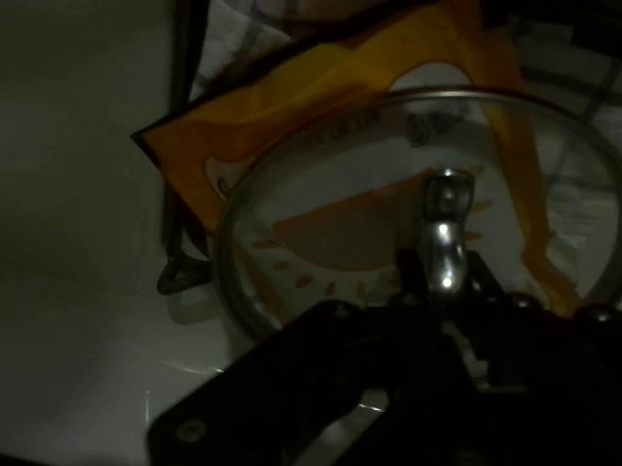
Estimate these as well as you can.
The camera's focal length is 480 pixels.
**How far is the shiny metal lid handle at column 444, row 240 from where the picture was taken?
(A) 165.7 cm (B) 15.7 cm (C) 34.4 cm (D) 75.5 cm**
(B)

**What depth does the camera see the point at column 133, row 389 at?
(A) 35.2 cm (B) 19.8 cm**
(A)

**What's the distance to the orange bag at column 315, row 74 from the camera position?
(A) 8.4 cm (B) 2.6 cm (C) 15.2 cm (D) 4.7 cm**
(C)

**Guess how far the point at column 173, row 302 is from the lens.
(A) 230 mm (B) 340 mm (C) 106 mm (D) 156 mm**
(B)

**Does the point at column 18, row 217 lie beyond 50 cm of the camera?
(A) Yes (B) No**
(B)

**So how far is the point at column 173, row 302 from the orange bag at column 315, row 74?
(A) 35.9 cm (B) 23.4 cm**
(B)

